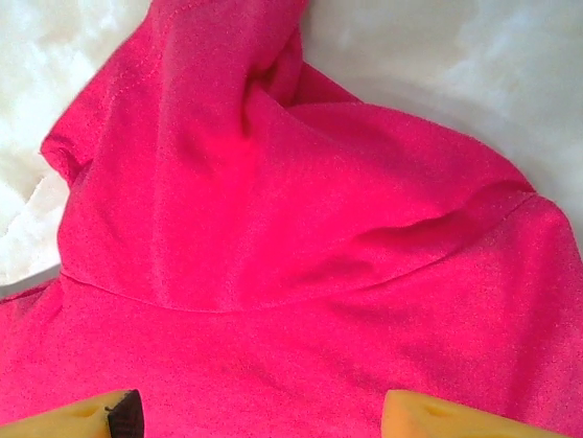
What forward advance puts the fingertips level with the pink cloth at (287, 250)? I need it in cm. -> about 8.1 cm
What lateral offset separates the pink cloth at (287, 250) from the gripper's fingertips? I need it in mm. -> right by 11 mm
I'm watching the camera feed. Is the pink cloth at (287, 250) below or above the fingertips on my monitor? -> above
